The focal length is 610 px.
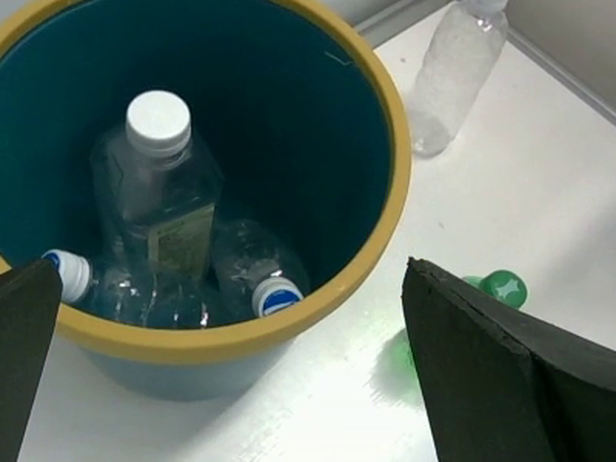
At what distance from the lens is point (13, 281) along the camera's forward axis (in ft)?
0.399

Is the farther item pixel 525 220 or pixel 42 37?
pixel 525 220

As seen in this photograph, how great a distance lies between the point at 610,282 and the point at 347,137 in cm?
39.1

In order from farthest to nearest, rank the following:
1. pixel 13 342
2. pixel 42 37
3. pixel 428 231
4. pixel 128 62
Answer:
pixel 428 231
pixel 128 62
pixel 42 37
pixel 13 342

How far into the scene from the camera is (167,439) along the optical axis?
1.642 ft

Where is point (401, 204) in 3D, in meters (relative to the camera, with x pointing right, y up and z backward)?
(0.047, 0.014, -0.317)

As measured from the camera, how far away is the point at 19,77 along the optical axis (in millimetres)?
338

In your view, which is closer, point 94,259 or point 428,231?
point 94,259

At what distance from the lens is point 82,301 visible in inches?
14.95

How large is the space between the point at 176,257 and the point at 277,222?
119 millimetres

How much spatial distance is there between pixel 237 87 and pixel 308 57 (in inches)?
2.75

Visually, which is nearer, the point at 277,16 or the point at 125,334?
the point at 125,334

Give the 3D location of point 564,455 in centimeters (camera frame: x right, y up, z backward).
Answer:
(3.1, -2.7, -7.8)

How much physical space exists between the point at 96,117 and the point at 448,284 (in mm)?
353

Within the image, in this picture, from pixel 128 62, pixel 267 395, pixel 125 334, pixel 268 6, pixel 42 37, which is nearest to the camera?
pixel 125 334

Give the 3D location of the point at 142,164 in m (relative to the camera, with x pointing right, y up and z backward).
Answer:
(-0.104, 0.042, -0.369)

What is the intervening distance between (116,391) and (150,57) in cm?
28.3

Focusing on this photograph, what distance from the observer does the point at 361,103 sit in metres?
0.367

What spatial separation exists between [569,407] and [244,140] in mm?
423

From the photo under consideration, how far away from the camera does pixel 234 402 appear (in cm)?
52.4

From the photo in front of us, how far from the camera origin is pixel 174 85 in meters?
0.433

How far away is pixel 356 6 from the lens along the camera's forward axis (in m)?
0.761

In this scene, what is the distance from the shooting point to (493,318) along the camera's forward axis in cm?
10.5
